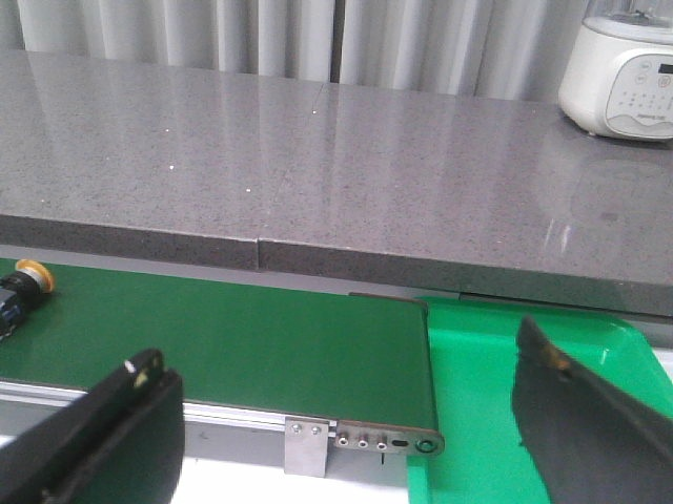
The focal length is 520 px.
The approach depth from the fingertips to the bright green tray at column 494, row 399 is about 0.325 m.
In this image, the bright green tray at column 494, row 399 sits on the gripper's right.
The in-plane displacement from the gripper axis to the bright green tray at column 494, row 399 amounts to 0.153 m right and 0.254 m down.
